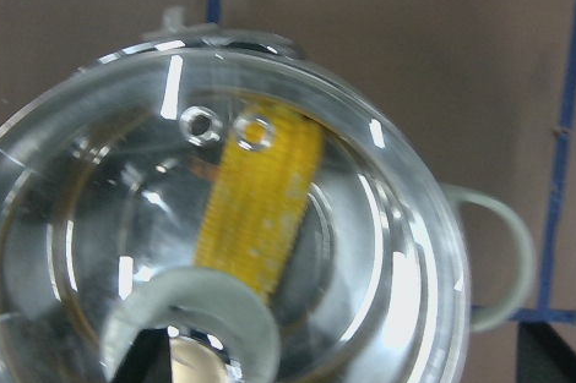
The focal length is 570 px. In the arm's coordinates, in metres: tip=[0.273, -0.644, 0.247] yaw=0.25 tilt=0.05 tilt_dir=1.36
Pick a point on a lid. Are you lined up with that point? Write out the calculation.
Lid: pixel (226, 157)
Where the gripper would land: (312, 205)
Error right in the picture ≈ -0.048 m
Error up in the picture ≈ 0.035 m
Picture right, in the arm's axes = (cos(yaw), sin(yaw)) = (cos(0.25), sin(0.25)) = (0.969, 0.247)
Picture up, in the arm's axes = (-sin(yaw), cos(yaw)) = (-0.247, 0.969)
Move = error right * picture right + error up * picture up = -0.048 * (0.969, 0.247) + 0.035 * (-0.247, 0.969) = (-0.055, 0.022) m
New position = tip + move = (0.273, -0.644) + (-0.055, 0.022) = (0.218, -0.622) m
Distance to move = sqrt((-0.055)^2 + 0.022^2) = 0.059 m
Lined up (within 0.02 m)? 0.059 >= 0.02, so no
